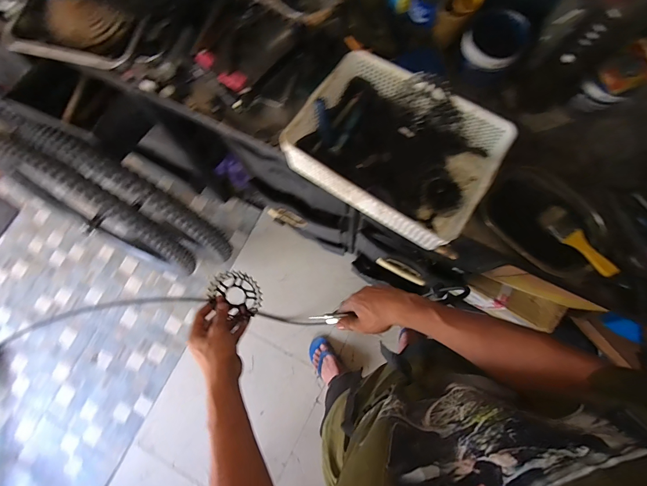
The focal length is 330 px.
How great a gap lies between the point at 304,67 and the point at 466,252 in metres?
0.514

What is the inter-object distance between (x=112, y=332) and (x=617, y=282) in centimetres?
170.9

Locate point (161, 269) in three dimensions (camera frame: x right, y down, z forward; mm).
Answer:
(-716, 116, 1448)

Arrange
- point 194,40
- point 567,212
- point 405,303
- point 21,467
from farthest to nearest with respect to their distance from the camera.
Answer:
1. point 21,467
2. point 194,40
3. point 567,212
4. point 405,303

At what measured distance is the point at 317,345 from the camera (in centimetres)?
136.0

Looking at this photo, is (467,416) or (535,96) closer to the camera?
(467,416)

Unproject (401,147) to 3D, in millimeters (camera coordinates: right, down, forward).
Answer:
(146, -179, 620)

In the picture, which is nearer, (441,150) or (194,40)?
(441,150)

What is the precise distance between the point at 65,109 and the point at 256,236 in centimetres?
79.2

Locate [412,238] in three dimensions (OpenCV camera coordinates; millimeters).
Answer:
(153, -7, 563)

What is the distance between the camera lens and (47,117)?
84.3cm

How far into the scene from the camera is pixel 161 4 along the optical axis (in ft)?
2.103

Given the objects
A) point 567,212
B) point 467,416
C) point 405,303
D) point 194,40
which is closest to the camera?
point 467,416

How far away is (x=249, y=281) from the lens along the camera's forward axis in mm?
627

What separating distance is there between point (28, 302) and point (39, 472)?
708mm

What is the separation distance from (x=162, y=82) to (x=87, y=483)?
1548 millimetres

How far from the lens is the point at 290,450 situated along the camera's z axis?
4.256ft

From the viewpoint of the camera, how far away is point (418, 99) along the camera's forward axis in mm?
613

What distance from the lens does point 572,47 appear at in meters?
0.494

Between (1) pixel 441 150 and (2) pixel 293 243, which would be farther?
(2) pixel 293 243

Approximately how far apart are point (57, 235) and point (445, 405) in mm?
1838

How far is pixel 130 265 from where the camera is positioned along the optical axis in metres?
1.525

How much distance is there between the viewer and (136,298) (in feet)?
4.840
